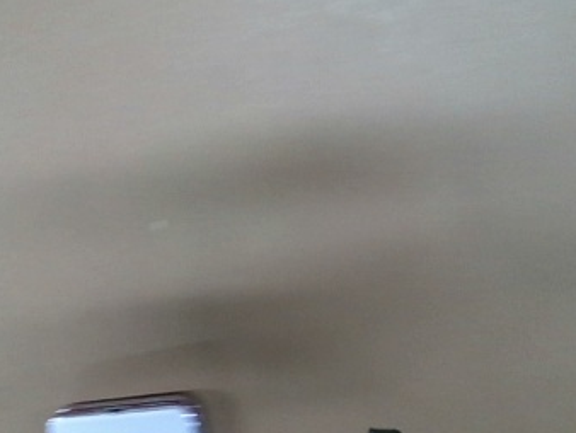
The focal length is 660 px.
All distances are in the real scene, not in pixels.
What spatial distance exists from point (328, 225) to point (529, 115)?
94 millimetres

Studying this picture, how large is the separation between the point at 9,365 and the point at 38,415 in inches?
1.16

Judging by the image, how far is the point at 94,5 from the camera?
0.28 m

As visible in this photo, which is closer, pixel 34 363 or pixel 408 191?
pixel 408 191

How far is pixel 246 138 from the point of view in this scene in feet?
0.95

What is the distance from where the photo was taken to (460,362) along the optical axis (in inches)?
11.97

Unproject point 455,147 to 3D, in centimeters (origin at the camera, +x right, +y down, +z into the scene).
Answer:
(6.9, -2.9, 28.5)

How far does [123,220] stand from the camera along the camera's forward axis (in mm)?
301

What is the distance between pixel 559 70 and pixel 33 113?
0.743 ft

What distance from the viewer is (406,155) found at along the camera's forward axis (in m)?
0.29

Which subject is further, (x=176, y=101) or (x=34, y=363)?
(x=34, y=363)

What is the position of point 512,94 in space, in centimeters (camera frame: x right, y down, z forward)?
(9.1, -5.0, 27.9)

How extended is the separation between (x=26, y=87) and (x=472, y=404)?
0.25 metres

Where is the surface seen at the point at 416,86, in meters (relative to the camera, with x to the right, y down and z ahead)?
(0.053, -0.054, 0.280)

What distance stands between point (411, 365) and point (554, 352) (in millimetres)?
60

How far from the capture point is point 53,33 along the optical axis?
28.4 cm

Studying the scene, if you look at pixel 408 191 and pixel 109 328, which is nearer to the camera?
pixel 408 191

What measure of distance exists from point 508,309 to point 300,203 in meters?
0.10

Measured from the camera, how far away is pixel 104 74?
0.29m

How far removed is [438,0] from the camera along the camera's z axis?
27.2 cm

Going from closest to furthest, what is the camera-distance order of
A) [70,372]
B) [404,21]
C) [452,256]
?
[404,21] < [452,256] < [70,372]

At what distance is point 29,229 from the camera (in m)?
0.30

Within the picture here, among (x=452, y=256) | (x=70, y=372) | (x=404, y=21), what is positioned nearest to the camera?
(x=404, y=21)
